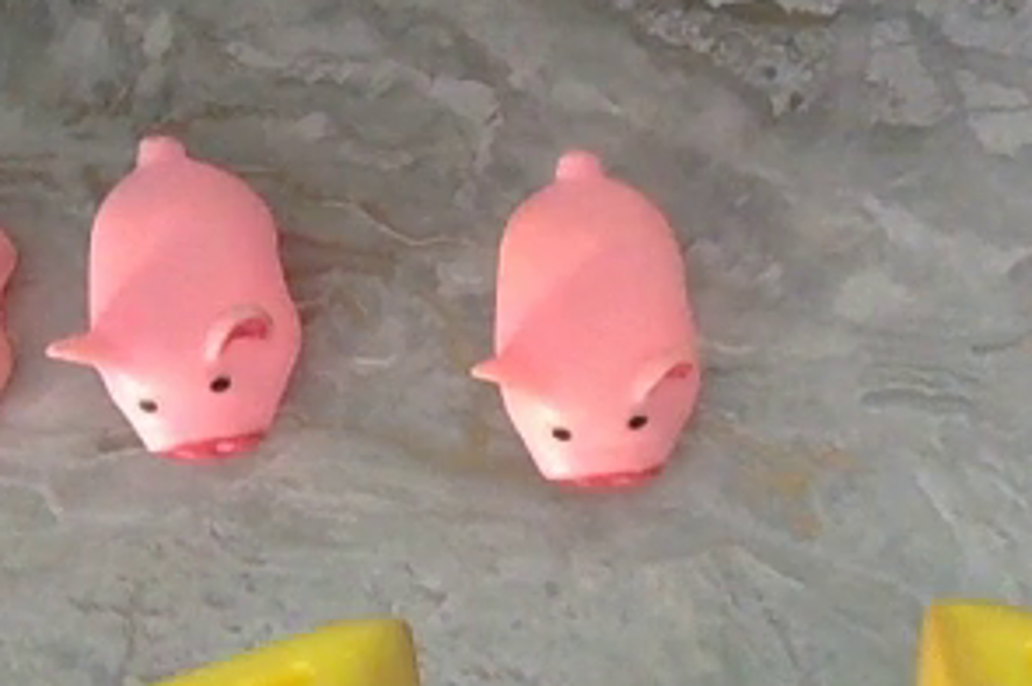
Operator: To grasp the pink pig at (592, 365), what opening width is needed?
Robot: 0.030 meters.
Operator: Tell me how long the pink pig at (592, 365) is, end to end.
Robot: 0.045 meters.
